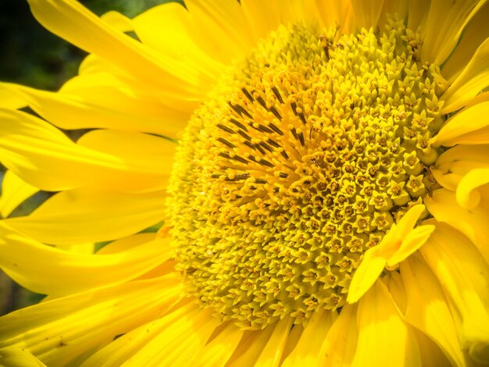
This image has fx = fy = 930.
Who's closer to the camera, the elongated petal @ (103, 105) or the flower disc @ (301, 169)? flower disc
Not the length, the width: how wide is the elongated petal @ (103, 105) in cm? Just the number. 1.7
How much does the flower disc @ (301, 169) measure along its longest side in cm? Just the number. 9.5
